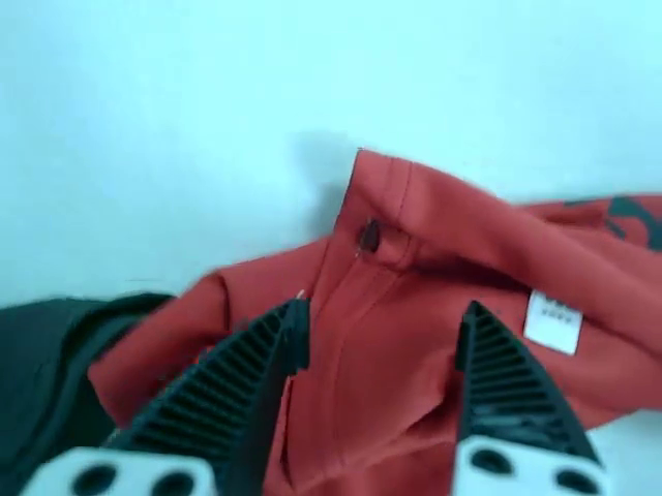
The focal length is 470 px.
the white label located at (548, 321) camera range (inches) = 6
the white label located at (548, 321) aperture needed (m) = 0.02
